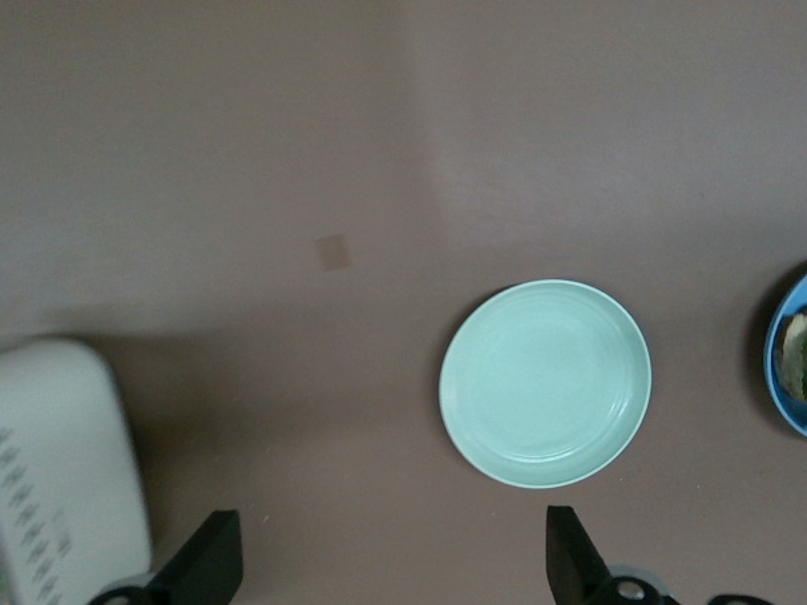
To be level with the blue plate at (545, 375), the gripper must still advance 32.7 centimeters.
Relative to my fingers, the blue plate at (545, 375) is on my right.
